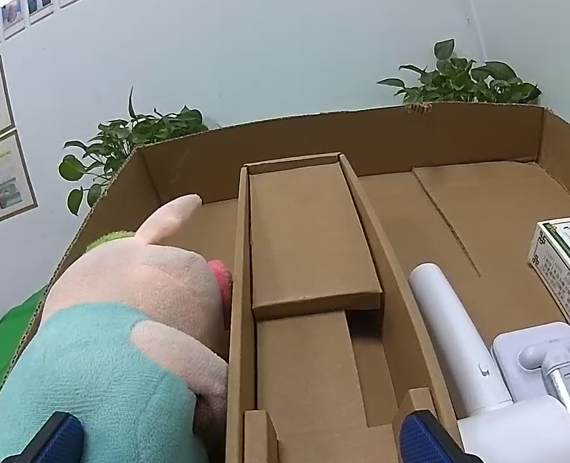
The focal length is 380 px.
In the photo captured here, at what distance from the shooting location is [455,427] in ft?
0.358

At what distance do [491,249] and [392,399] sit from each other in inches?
6.33

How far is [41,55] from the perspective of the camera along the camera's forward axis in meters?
1.065

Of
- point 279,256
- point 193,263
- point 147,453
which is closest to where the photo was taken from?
point 147,453

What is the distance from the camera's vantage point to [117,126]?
1000mm

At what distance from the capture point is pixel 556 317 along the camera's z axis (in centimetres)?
20.7

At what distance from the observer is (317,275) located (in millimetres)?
210

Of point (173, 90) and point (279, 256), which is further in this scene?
point (173, 90)

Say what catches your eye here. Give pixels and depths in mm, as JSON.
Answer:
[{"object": "cardboard insert", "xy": [311, 245], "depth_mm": 228}, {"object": "plush toy", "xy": [121, 388], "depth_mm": 105}]

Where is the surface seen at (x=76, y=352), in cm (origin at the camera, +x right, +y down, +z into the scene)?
(-7.2, 4.0, 11.3)

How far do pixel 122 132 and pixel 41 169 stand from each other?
46.8 cm

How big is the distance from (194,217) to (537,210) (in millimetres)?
334

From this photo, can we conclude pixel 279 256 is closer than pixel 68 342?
No

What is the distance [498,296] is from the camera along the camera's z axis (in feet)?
0.760

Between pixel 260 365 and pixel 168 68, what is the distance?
1.151 meters

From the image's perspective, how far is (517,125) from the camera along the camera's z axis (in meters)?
0.358

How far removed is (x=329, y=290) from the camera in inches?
7.89

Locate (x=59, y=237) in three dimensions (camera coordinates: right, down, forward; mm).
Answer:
(-835, -6, 1256)
